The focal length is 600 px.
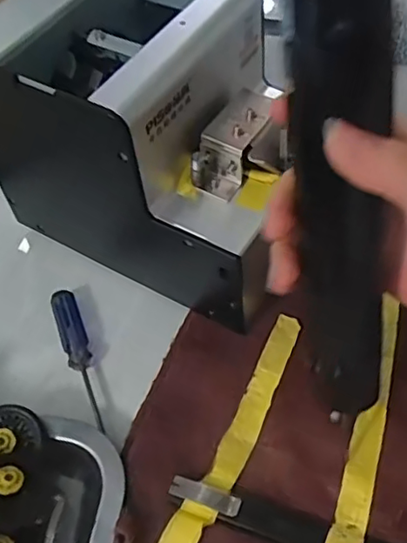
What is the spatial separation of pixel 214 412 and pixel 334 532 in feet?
0.283

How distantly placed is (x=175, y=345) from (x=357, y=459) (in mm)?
119

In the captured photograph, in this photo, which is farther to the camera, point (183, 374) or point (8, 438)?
point (183, 374)

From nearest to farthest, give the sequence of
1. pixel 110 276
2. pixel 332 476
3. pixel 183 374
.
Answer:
pixel 332 476 → pixel 183 374 → pixel 110 276

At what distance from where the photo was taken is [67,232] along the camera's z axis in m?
0.396

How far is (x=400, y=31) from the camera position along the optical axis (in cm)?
49.3

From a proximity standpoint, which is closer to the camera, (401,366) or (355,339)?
(355,339)

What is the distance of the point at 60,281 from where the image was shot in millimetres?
395

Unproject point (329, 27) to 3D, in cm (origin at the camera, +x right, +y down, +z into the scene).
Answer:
(4.2, -8.1, 20.0)

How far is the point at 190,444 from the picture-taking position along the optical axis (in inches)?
12.71

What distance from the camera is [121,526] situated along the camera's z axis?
0.939ft

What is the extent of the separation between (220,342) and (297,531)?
0.112 meters

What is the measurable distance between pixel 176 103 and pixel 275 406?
17.0cm

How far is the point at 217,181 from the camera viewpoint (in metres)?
0.325

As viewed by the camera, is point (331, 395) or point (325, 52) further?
point (331, 395)

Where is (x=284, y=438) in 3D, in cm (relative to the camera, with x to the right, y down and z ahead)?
(4.4, 9.0, 32.2)

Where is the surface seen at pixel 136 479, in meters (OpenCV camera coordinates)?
(-0.034, 0.106, 0.307)

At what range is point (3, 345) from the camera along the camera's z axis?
1.231 feet

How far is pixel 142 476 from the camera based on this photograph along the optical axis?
0.309 m

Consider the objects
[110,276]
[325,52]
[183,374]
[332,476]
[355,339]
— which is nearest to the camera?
[325,52]

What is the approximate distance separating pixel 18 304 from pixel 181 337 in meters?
0.113

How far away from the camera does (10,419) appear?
31.7 cm

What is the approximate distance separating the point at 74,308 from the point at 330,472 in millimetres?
178
